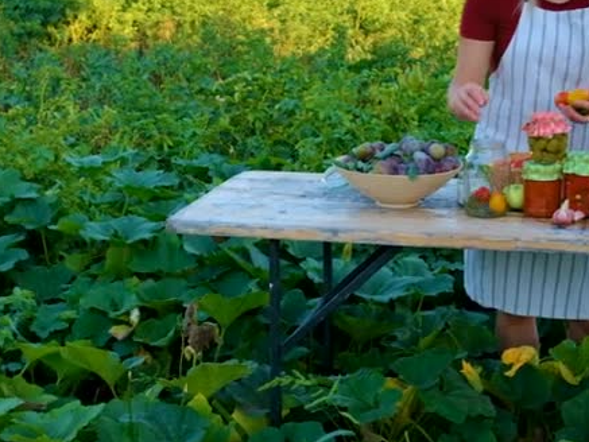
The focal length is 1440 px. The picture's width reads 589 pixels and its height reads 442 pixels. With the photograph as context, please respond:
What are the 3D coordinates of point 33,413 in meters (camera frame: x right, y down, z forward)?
(-0.61, 0.45, 3.38)

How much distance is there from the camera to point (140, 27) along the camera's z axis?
9.28 meters

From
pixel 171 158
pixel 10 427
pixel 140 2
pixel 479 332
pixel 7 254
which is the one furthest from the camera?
pixel 140 2

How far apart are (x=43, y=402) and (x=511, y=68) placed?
4.64ft

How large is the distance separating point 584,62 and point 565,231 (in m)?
0.56

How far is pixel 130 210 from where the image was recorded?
4998 mm

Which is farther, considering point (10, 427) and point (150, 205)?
point (150, 205)

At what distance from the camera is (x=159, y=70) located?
786cm

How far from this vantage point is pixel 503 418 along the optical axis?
11.6 feet

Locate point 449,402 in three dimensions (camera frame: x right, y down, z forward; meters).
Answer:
(0.37, 0.43, 3.41)

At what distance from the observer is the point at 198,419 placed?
3.34 meters

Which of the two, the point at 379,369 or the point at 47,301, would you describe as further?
the point at 47,301

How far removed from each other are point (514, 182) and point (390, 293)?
0.92m

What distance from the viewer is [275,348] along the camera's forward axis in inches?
139

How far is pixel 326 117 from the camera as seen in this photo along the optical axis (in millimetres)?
6030

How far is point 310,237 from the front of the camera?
10.7 ft

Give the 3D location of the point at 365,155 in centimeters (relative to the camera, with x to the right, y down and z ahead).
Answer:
(17, -16, 346)

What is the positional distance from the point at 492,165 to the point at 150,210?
1.80m

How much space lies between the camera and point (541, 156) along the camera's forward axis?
3.30 meters

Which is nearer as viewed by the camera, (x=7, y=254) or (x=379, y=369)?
(x=379, y=369)

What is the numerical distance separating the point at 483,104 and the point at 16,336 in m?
1.55

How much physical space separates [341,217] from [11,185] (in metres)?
1.95

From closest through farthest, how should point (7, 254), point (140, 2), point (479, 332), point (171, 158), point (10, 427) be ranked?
point (10, 427) < point (479, 332) < point (7, 254) < point (171, 158) < point (140, 2)
